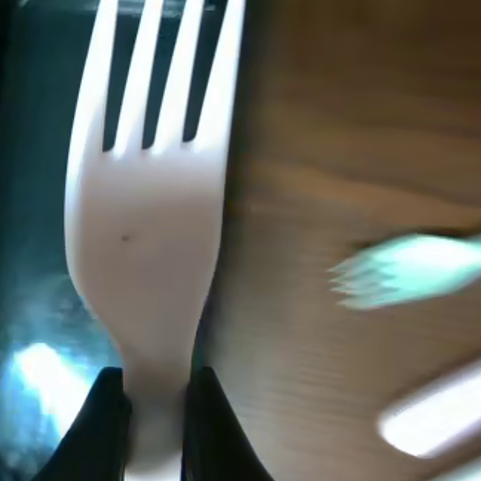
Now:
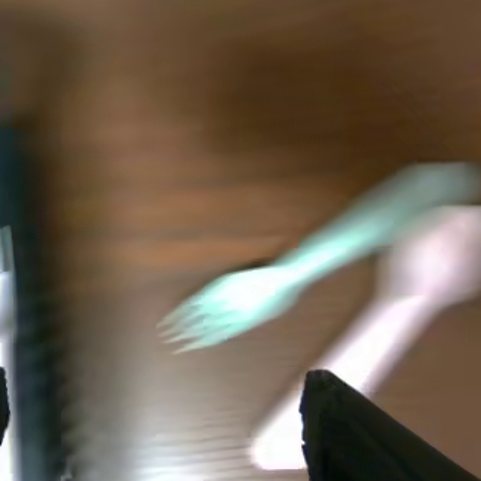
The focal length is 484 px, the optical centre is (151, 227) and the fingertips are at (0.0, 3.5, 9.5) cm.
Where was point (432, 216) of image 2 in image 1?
out of view
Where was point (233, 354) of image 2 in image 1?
[392, 321]
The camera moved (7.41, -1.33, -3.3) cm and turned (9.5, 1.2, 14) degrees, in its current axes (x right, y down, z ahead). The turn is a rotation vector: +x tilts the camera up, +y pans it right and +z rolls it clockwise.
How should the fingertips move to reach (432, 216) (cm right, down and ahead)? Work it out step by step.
Match in image 1: out of view, so can't triangulate
Depth by eye ≈ 24.1 cm
Right of the camera ≈ 14.2 cm
Down from the camera ≈ -0.6 cm
Offset = (right, down, depth) - fingertips = (14.2, -0.6, 24.1) - (0.0, 3.5, 9.5) = (14.2, -4.1, 14.6) cm
Is that point where the fingertips would close? no
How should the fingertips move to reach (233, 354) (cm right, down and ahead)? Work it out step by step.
Match in image 1: (392, 321)
Lens distortion: small
Corrected for the turn = (392, 321) rotated by (-9.5, -1.2, -14) degrees = (414, 342)
Shift in x = 414 - 233 = 181 px
Pixels from centre = 414 - 151 = 263 px
Depth = (focal length × move right - pixels from centre × move ahead) / shift = (484 × 7.41 - 263 × (-3.3)) / 181 = (3586.44 - (-867.9)) / 181 = 4454.34 / 181 = 24.6 cm
Right of the camera = (x - centre x) × depth / focal length = (233 - 151) × 24.6 / 484 = 4.2 cm
Down from the camera = (y - centre y) × depth / focal length = (354 - 227) × 24.6 / 484 = 6.5 cm
Offset = (right, down, depth) - fingertips = (4.2, 6.5, 24.6) - (0.0, 3.5, 9.5) = (4.2, 3.0, 15.1) cm
Is that point where the fingertips would close? no
